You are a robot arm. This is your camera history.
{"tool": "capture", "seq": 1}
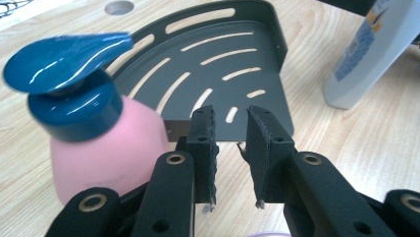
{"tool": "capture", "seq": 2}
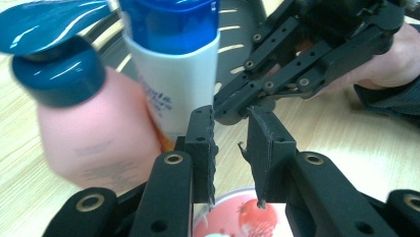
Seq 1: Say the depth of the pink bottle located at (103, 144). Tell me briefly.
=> 4.5 inches or so.
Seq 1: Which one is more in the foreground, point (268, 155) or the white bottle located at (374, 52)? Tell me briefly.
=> Point (268, 155).
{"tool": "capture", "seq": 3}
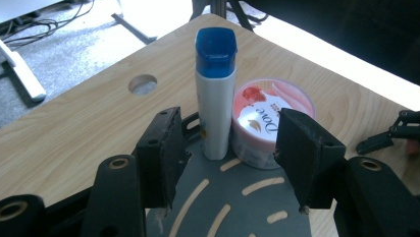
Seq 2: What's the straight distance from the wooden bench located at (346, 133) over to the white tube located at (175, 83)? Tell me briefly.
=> Best guess: 8.3 inches.
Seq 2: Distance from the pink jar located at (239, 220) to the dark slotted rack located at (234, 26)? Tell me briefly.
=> ~11.0 inches
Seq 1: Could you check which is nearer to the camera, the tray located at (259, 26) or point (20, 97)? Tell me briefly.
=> Point (20, 97) is in front.
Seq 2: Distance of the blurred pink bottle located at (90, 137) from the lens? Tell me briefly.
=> Roughly 4.9 inches.
